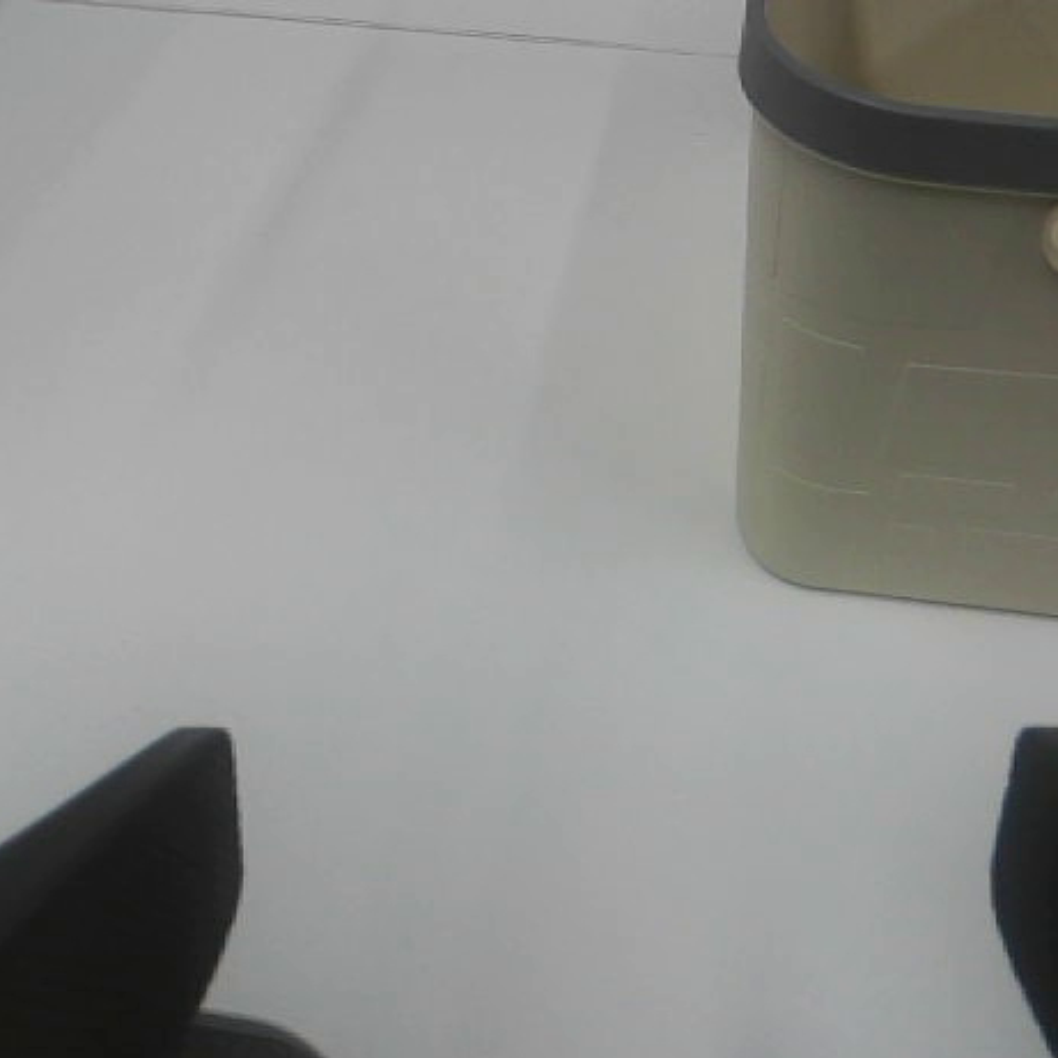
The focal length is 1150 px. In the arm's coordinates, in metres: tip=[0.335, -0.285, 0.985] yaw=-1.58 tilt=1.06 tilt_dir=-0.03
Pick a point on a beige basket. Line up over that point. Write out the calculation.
Beige basket: pixel (985, 439)
Spot straight below the gripper: below the image
Offset right in the image ≈ 0.123 m
Offset up in the image ≈ 0.187 m
Image right, in the arm's axes = (cos(yaw), sin(yaw)) = (cos(-1.58), sin(-1.58)) = (-0.009, -1.000)
Image up, in the arm's axes = (-sin(yaw), cos(yaw)) = (1.000, -0.009)
Move = offset right * image right + offset up * image up = 0.123 * (-0.009, -1.000) + 0.187 * (1.000, -0.009) = (0.186, -0.125) m
Goal = tip + move = (0.335, -0.285) + (0.186, -0.125) = (0.521, -0.410) m
Distance to move = sqrt(0.186^2 + (-0.125)^2) = 0.224 m
Lined up already (within 0.02 m)? 0.224 >= 0.02, so no
